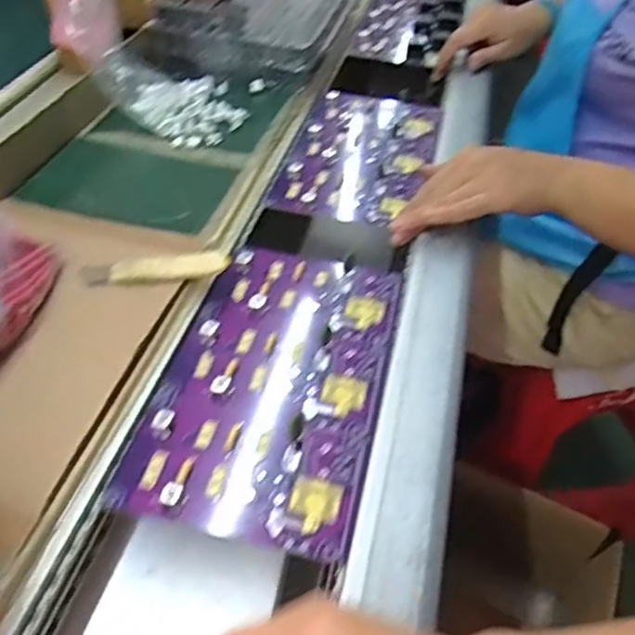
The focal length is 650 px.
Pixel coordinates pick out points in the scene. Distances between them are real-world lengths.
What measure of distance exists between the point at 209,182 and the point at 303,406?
0.264m

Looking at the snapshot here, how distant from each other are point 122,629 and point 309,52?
0.612 m

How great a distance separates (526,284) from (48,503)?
2.004ft

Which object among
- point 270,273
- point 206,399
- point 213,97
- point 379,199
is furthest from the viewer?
point 213,97

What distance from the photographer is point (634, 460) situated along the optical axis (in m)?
1.301

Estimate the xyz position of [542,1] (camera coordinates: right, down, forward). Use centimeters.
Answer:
(29.0, -40.7, 83.8)

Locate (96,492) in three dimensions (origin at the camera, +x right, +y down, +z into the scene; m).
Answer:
(-0.126, 0.099, 0.370)

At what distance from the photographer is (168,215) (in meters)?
0.565

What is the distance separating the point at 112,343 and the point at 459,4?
0.896 m

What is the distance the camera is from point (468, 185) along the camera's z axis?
53.3 cm

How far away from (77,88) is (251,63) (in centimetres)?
20.2

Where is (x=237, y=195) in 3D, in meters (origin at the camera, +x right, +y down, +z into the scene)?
(-0.072, -0.109, 0.582)

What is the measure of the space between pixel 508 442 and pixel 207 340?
2.329 feet

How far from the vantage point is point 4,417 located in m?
0.400

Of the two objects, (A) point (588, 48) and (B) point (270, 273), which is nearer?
(B) point (270, 273)

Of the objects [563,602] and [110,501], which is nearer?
[110,501]

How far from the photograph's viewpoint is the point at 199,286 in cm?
49.6

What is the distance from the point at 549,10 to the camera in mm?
828

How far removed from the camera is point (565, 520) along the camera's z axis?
38.47 inches

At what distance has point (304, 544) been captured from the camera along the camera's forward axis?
0.356 m

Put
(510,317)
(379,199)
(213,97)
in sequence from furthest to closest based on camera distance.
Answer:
1. (510,317)
2. (213,97)
3. (379,199)

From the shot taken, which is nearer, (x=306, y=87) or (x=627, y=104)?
(x=627, y=104)

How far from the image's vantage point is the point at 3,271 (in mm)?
415
